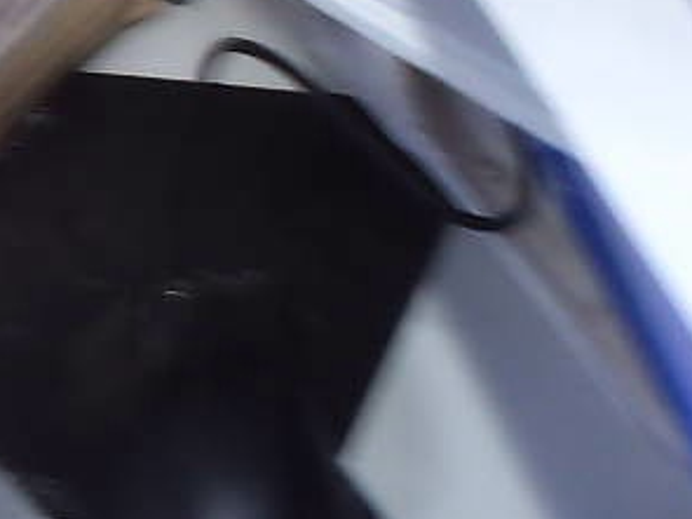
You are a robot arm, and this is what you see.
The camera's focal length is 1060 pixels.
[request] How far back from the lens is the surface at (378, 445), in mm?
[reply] 259 mm from the camera.
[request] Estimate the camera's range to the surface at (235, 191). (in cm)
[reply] The surface at (235, 191) sits about 33.8 cm away.
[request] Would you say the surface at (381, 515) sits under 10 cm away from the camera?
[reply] No.
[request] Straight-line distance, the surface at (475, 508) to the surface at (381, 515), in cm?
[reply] Best guess: 2.2 cm.
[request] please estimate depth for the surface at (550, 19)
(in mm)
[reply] Somewhere near 169 mm.
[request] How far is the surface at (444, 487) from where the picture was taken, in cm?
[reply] Its depth is about 24.6 cm.
